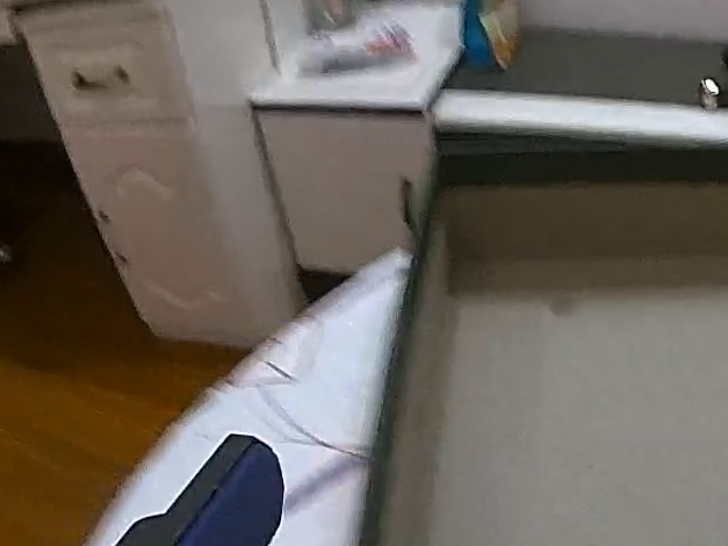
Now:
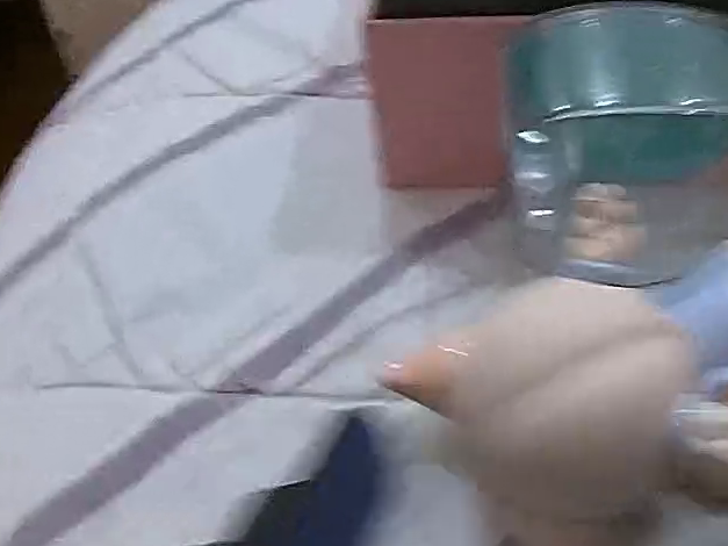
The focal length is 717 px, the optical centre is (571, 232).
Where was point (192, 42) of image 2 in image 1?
out of view
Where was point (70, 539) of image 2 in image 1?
out of view
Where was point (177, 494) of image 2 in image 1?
out of view
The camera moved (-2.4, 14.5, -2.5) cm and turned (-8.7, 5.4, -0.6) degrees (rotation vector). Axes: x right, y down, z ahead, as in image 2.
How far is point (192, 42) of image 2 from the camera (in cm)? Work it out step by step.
In image 1: out of view, so can't triangulate
Depth by eye ≈ 20.4 cm
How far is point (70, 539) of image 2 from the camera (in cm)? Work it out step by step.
In image 1: out of view, so can't triangulate
Depth by eye ≈ 9.5 cm
